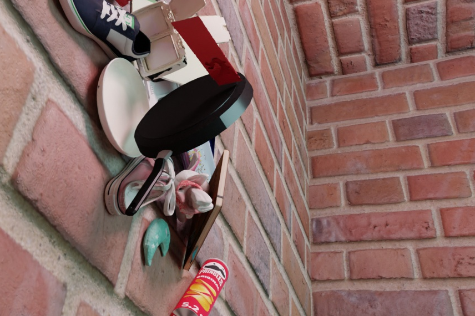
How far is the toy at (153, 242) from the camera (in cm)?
100.0
